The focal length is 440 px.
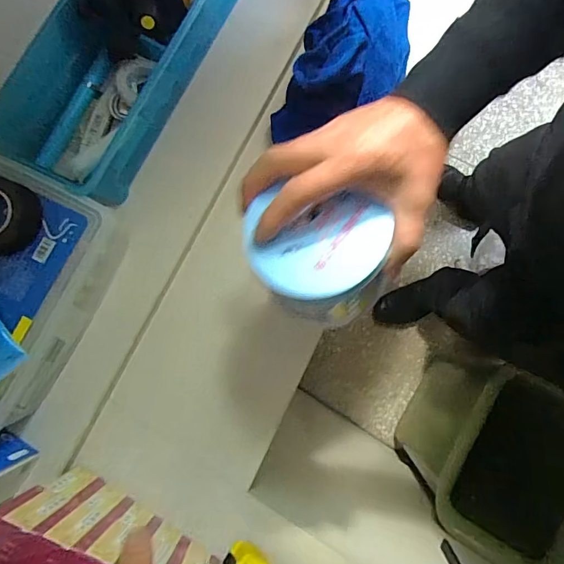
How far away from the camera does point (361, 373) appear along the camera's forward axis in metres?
1.271

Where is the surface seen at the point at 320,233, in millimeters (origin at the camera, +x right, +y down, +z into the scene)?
(28, -36, 305)

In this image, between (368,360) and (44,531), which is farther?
(368,360)

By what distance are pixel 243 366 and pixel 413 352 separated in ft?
2.887

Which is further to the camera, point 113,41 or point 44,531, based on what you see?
point 113,41

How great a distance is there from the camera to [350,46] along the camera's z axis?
0.401 meters

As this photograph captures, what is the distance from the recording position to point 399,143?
274mm

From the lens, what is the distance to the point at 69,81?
1.461 ft

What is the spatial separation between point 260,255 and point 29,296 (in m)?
0.215

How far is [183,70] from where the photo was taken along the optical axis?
0.451 m

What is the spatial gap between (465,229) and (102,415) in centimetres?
111.2

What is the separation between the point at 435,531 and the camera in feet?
2.296

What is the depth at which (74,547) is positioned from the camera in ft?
1.188

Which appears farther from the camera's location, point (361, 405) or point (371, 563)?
point (361, 405)

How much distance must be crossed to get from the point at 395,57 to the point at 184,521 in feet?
1.674

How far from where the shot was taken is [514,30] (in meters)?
0.272

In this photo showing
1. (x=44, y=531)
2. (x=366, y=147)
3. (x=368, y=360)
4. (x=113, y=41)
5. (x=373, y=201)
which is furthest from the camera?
(x=368, y=360)

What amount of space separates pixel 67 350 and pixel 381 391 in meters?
0.975

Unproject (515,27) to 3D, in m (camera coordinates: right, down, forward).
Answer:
(0.163, -0.177, 0.271)

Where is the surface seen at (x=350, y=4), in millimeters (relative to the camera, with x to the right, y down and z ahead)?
(72, -290, 420)

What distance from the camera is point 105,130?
461 mm

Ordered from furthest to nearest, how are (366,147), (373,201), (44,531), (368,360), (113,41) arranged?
(368,360) > (113,41) > (44,531) > (373,201) > (366,147)

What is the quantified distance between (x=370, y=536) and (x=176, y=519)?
9.10 inches
